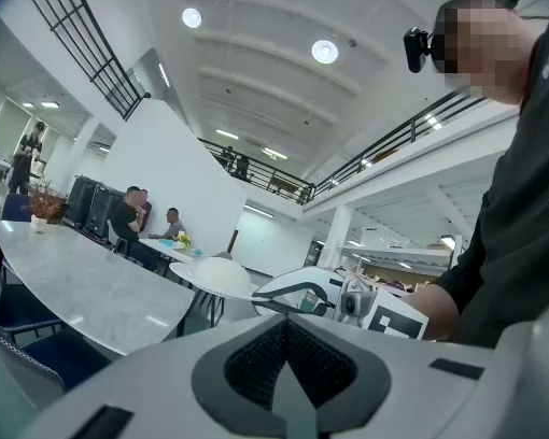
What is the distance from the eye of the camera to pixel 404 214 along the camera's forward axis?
257.9cm

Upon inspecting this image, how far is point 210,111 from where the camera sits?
5543 millimetres

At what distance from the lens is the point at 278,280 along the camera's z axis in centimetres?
19.4

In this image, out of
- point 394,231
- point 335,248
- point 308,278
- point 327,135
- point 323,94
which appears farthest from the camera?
point 327,135

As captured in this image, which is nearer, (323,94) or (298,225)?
(323,94)

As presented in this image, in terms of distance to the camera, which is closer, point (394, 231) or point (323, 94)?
point (394, 231)

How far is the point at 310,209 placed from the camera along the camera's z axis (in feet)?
16.191

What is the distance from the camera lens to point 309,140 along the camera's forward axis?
556.8cm

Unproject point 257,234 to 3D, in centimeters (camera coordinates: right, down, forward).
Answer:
(-63.2, 54.5, 608.9)

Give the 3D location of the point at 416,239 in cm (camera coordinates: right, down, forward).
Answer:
(347.6, 43.2, 317.8)

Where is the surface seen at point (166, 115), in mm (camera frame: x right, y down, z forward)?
(-2811, -2735, 3476)

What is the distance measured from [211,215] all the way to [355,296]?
3611 millimetres

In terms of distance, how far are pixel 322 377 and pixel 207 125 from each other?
26.147 feet

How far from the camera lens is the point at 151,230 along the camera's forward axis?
3120 millimetres

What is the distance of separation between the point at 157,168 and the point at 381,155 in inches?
184.63

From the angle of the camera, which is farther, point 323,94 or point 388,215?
point 323,94

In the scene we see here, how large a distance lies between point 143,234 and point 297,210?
14.867 ft

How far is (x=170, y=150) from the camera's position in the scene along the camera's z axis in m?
3.407

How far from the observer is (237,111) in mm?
5284

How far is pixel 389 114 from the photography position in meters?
3.005

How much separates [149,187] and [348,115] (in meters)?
5.502

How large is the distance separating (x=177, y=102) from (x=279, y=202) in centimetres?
537.4

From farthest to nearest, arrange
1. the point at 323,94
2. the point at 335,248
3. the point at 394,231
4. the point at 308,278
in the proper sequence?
the point at 323,94 > the point at 335,248 > the point at 394,231 > the point at 308,278
